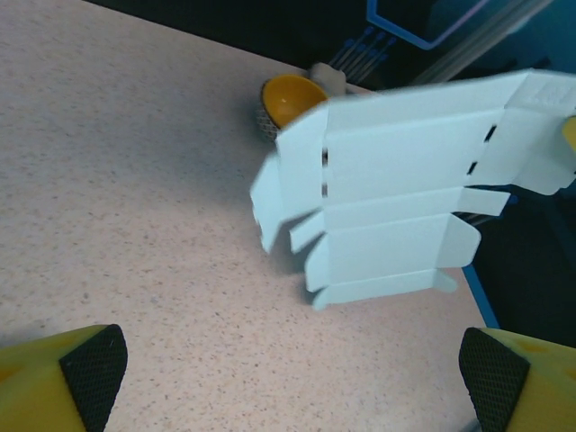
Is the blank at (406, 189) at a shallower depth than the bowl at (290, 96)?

yes

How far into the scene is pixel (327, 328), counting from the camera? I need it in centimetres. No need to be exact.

48 centimetres

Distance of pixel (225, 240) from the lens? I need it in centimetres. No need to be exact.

45 centimetres

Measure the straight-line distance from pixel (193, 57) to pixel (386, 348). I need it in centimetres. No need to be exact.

54 centimetres

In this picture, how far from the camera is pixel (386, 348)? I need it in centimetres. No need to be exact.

53 centimetres

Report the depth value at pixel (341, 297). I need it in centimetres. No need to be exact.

47 centimetres

